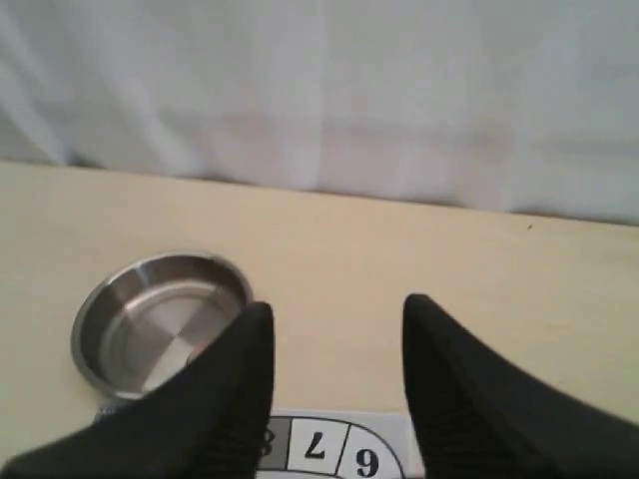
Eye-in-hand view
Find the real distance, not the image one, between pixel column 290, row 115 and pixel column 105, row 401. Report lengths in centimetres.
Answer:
37.4
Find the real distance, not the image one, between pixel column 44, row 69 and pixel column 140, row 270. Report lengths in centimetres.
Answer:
30.5
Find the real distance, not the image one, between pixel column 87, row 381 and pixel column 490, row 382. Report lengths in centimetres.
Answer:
51.0
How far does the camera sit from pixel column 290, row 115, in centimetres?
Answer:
61.0
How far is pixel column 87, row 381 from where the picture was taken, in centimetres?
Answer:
49.5
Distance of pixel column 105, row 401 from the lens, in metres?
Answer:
0.480
